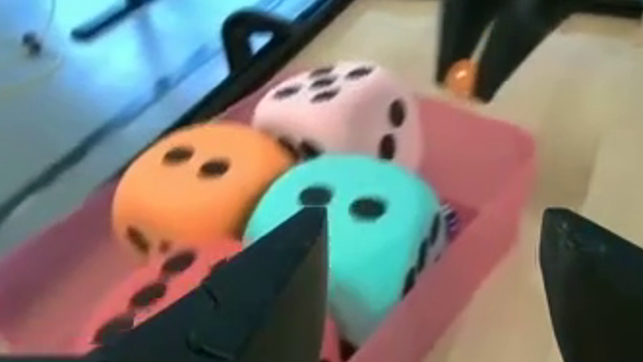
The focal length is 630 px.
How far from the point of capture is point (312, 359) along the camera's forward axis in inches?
3.68

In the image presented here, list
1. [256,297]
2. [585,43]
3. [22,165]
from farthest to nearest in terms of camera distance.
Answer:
[22,165], [585,43], [256,297]

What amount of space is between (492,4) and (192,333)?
0.241 meters

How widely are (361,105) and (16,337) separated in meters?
0.214

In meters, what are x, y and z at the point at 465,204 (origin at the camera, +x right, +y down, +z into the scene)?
(0.094, 0.015, 0.404)

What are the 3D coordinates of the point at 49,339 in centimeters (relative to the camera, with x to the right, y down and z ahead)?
(-14.4, 8.3, 35.3)

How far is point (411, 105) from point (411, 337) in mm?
138

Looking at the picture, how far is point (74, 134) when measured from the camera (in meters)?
2.093

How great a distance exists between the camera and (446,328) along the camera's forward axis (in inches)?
13.32

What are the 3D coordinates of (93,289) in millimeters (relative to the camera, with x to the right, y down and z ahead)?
(-128, 61, 373)

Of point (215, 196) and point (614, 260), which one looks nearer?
point (614, 260)

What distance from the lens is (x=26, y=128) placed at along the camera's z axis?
2175 millimetres

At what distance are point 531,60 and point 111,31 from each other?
2479 mm

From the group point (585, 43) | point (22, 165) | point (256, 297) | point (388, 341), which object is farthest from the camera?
point (22, 165)

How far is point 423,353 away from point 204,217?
0.128m

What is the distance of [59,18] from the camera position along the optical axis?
9.387 ft

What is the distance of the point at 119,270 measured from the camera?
386 mm

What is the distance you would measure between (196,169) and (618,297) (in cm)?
27.8

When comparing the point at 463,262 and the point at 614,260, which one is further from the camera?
the point at 463,262

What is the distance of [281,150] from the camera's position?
0.353m

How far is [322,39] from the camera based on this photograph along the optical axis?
637 mm

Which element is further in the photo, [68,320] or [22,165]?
[22,165]

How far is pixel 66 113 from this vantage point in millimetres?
2219
